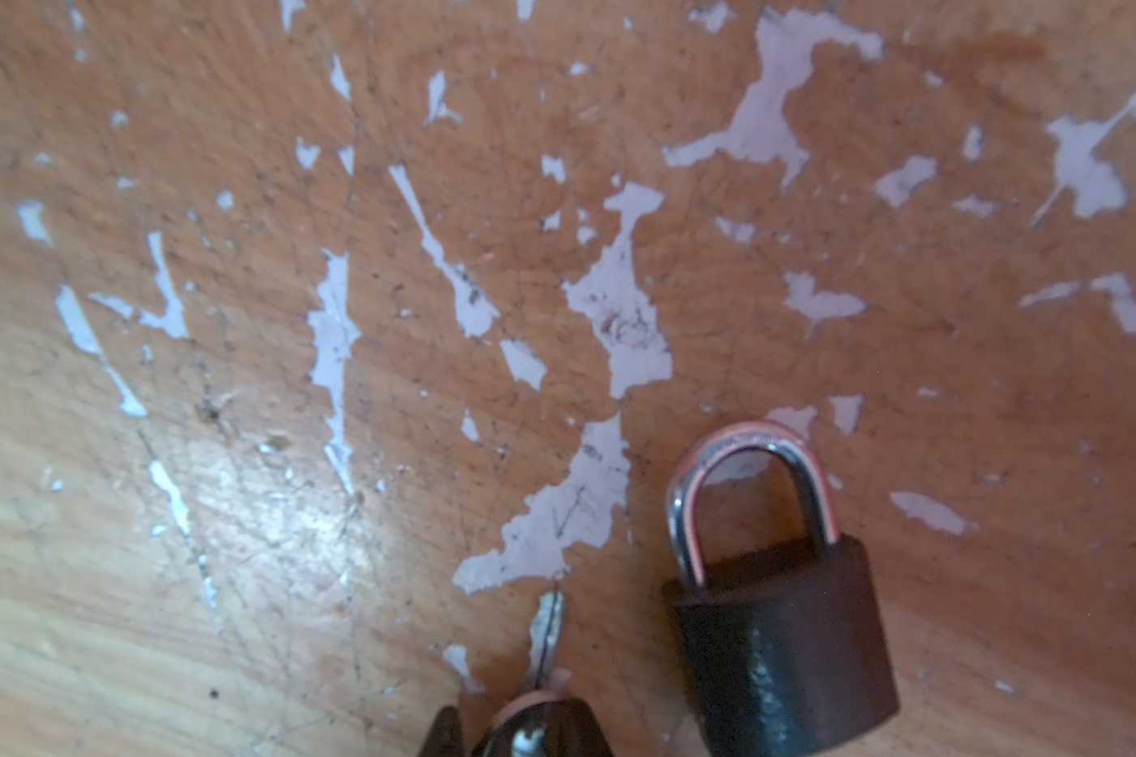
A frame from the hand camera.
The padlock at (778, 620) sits 3.3 inches from the camera.
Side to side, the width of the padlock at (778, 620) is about 1.2 inches.
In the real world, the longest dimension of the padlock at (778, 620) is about 2.0 inches.
